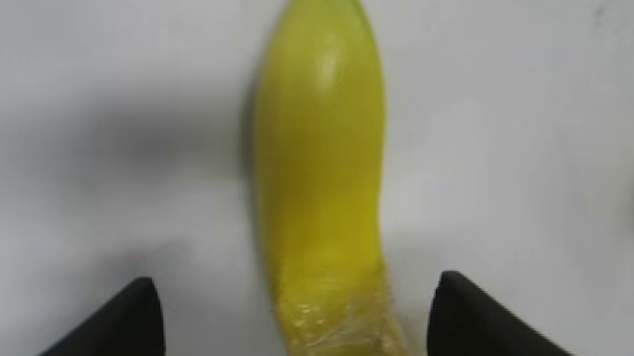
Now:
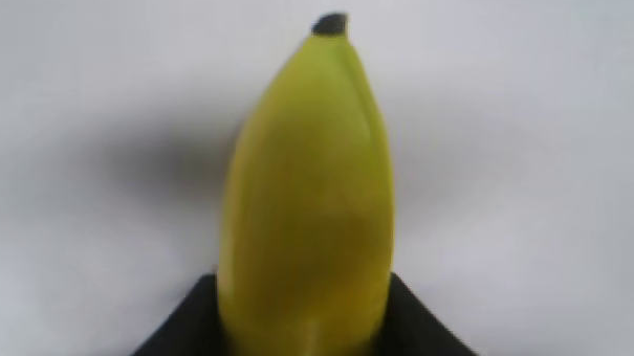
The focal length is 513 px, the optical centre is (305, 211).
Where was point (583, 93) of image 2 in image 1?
[527, 71]
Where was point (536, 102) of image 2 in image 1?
[490, 76]
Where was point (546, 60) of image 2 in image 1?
[500, 42]
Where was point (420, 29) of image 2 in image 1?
[403, 9]
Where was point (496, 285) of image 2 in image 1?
[449, 229]
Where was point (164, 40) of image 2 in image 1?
[187, 0]
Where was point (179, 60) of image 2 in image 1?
[199, 19]
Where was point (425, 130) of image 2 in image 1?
[401, 94]
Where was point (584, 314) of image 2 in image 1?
[517, 256]
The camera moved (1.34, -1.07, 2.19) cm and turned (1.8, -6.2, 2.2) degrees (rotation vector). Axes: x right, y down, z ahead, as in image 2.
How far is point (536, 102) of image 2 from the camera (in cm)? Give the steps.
In image 1: (490, 76)
Lens distortion: small
Corrected for the turn = (490, 76) rotated by (-1.8, 6.2, -2.2) degrees = (548, 79)
Shift in y = 79 - 102 = -23 px
Pixels from centre = 79 - 211 = -132 px
Depth = (focal length × move down - pixels from centre × move ahead) / shift = (513 × (-1.07) - (-132) × 2.19) / (-23) = (-548.91 - (-289.08)) / (-23) = -259.83 / (-23) = 11.3 cm
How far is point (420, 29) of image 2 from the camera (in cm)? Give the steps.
In image 1: (403, 9)
Lens distortion: small
Corrected for the turn = (403, 9) rotated by (-1.8, 6.2, -2.2) degrees = (453, 18)
Shift in x = 453 - 420 = 33 px
Pixels from centre = 453 - 305 = 148 px
Depth = (focal length × move right - pixels from centre × move ahead) / shift = (513 × 1.34 - 148 × 2.19) / 33 = (687.42 - 324.12) / 33 = 363.3 / 33 = 11.0 cm
